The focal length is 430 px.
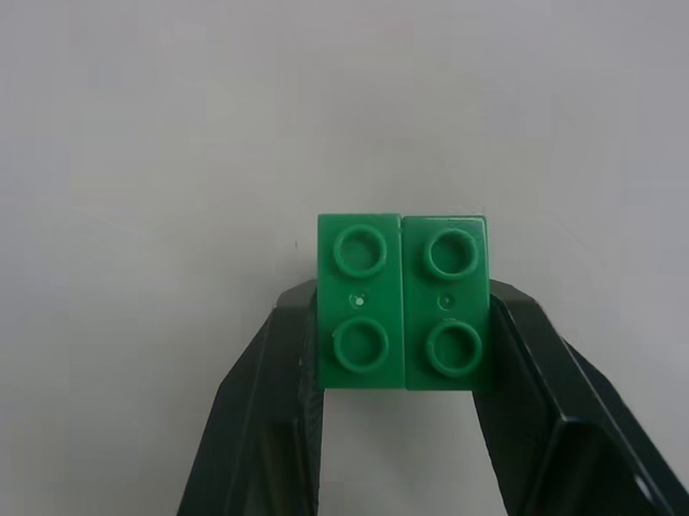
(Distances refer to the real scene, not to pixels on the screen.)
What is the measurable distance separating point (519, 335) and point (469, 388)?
0.014 metres

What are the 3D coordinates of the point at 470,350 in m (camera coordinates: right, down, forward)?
(0.023, 0.017, 0.078)

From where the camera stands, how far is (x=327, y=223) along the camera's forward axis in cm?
8.5

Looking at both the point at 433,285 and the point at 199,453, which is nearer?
the point at 199,453

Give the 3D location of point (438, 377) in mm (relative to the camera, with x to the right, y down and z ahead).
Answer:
(17, 22, 78)

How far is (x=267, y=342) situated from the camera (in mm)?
71

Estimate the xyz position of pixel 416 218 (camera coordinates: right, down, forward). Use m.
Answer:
(0.014, -0.008, 0.083)

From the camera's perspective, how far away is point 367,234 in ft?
0.267

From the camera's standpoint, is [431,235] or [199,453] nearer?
[199,453]

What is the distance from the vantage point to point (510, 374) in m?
0.070

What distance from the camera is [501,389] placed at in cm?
7.3

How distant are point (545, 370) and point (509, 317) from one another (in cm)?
1.4

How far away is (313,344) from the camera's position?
0.257 feet

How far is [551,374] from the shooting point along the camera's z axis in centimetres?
6.2

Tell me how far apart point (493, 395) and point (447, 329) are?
1.4 cm

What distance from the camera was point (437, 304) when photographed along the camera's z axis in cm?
8.0

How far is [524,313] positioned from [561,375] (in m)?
0.016

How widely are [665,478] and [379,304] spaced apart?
48 mm

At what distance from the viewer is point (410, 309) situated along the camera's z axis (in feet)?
0.263

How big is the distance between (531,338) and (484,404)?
0.019 m
